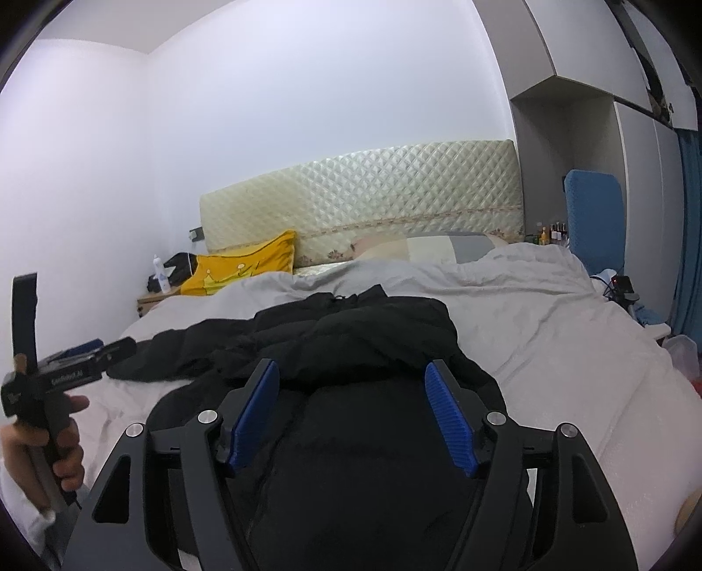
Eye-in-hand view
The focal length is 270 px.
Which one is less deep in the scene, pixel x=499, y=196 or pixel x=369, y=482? pixel x=369, y=482
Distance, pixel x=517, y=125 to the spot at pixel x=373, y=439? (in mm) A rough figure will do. 1366
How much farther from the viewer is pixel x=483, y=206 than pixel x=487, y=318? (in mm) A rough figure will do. 506
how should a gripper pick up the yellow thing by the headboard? pinch a corner or edge of the soft fabric and lift it slowly.
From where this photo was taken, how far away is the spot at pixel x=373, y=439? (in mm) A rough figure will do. 262
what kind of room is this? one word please bedroom
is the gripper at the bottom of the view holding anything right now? no, it looks empty
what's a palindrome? it's a word or phrase that reads the same forwards and backwards, like 'level'.
